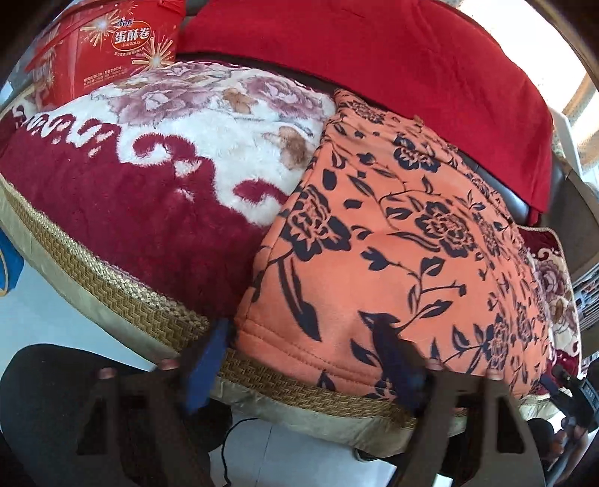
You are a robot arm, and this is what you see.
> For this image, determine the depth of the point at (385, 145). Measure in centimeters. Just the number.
28.1
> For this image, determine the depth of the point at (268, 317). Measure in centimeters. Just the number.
13.1
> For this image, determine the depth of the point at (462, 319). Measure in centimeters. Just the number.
16.1
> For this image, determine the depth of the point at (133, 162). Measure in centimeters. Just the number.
15.3
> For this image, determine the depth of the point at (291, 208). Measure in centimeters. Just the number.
17.8
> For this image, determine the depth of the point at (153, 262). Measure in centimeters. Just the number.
13.8
